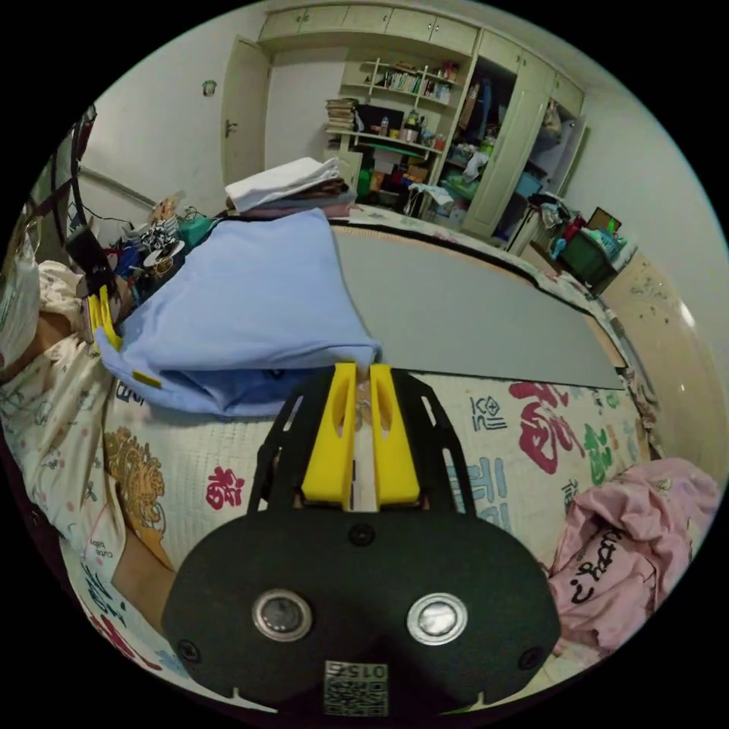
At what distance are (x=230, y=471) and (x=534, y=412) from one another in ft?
2.231

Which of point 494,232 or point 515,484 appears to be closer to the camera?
point 515,484

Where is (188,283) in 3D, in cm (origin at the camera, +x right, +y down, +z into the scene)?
(-49.6, -24.7, 46.1)

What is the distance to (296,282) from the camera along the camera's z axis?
19.40 inches

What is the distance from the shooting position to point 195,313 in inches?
16.24

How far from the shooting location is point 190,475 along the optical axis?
0.261 meters

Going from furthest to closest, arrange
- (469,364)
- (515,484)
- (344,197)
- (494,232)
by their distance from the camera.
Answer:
(494,232), (344,197), (469,364), (515,484)

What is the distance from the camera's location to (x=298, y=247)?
588 millimetres

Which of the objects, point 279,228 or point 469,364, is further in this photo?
point 279,228

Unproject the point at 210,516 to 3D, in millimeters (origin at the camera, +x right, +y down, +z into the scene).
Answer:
(-236, 227, 234)

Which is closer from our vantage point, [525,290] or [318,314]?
[318,314]

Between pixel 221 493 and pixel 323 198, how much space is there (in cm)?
119.8

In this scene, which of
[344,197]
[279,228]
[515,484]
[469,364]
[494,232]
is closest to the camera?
[515,484]

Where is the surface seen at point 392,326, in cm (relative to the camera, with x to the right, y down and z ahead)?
(7.4, -10.7, 51.0)

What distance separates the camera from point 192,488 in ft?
0.820

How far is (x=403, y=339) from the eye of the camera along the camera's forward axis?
0.491 metres

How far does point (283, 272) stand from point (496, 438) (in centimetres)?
64.8

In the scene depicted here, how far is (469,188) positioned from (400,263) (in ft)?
11.459

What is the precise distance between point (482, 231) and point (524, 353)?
153.91 inches

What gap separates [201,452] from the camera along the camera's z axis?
286 millimetres

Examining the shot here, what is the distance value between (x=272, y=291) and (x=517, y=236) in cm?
366.3

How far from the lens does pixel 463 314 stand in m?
0.605

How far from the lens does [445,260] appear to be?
81.9 cm
